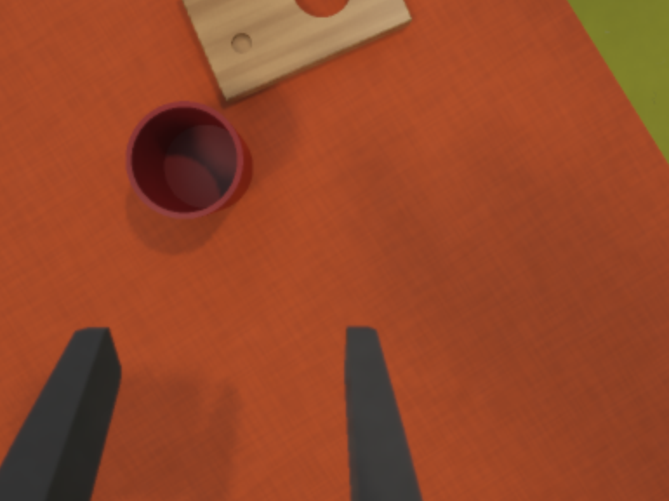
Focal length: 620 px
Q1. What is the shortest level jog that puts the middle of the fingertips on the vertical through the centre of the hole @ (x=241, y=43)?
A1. 8.1 cm

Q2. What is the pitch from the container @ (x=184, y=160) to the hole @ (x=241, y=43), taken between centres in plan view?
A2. 4.7 cm

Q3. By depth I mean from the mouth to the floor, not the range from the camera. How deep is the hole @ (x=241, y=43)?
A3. 0.3 cm

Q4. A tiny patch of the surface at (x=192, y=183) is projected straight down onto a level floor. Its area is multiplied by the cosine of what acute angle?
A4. 0 degrees

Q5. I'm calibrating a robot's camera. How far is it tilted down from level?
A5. 85 degrees

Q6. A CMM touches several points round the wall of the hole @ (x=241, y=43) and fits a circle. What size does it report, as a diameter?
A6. 0.8 cm

